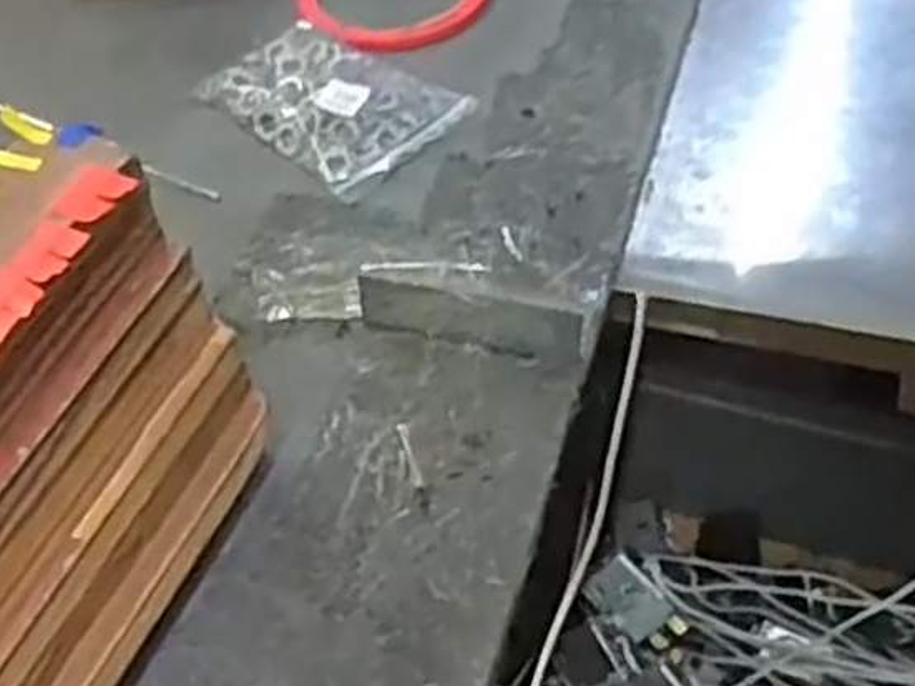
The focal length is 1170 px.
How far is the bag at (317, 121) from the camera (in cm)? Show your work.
Endpoints: (195, 91), (474, 103)
True span ~ 13.0 cm
Span in pixels = sqrt((474 - 195)**2 + (103 - 91)**2) = 279 px
Depth = focal length * true span / span in pixels = 1170 * 13.0 / 279 = 54.5 cm
